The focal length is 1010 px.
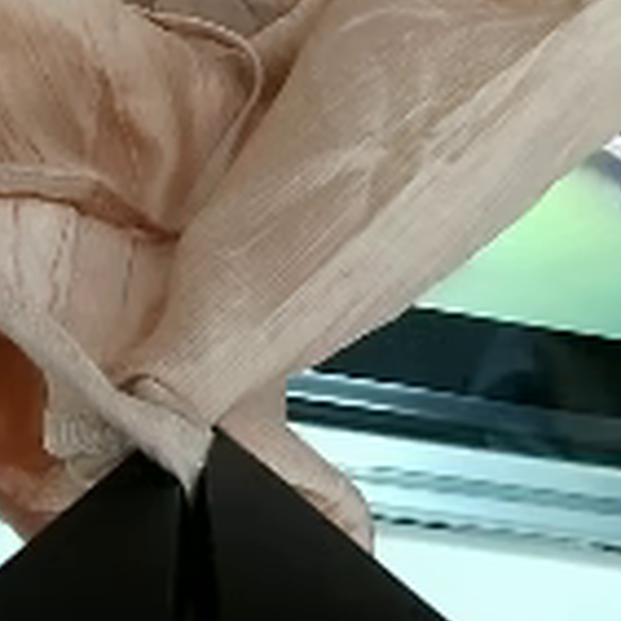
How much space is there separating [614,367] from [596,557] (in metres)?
0.09

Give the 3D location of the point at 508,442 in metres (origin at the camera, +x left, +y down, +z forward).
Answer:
(-0.084, 0.057, 0.443)

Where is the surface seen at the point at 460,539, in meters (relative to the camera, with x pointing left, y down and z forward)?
(-0.064, 0.100, 0.447)

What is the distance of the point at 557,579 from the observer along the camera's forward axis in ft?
1.51

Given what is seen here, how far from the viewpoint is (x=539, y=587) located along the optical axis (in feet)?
1.51

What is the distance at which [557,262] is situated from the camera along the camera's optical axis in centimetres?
43.2

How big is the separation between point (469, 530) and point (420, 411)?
5.9 centimetres

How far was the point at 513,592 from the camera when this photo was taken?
0.46m

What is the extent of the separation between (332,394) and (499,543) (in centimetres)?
10.2

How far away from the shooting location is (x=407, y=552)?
1.454 feet

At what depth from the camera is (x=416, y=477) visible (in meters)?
0.44

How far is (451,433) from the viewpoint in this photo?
17.23 inches

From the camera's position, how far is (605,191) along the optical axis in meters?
0.43

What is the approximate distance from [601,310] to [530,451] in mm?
66

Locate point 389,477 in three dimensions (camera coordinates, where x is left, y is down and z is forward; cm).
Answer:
(-3.3, 7.1, 43.6)

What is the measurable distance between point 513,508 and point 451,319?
0.09 metres

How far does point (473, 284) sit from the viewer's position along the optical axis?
426 mm
